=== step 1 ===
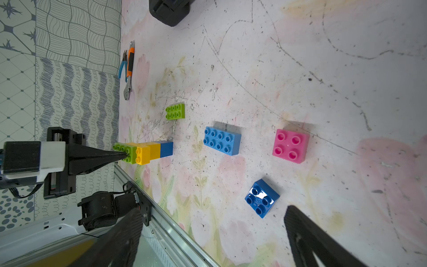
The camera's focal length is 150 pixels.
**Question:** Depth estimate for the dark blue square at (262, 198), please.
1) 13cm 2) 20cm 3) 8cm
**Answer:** 2

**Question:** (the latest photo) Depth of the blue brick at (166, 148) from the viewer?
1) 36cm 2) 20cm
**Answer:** 1

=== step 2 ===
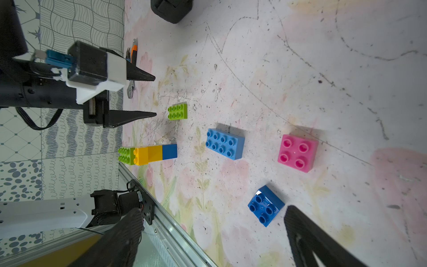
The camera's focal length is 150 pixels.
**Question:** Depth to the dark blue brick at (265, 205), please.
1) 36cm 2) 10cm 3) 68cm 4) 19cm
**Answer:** 4

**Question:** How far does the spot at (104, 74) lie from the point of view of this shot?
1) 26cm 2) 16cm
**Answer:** 2

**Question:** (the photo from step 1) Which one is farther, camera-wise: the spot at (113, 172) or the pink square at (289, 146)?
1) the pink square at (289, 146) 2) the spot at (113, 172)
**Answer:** 2

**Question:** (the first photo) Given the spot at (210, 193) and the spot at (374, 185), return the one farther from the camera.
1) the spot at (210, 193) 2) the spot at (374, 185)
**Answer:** 1

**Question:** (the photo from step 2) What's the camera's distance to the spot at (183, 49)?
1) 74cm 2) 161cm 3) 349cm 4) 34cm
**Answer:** 4

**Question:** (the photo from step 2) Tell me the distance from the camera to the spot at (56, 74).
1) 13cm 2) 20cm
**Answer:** 2

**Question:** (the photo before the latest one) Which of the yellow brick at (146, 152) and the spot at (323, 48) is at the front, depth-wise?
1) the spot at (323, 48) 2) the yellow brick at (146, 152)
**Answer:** 1

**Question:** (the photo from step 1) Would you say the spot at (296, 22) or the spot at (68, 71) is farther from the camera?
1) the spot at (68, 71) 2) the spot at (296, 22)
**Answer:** 1

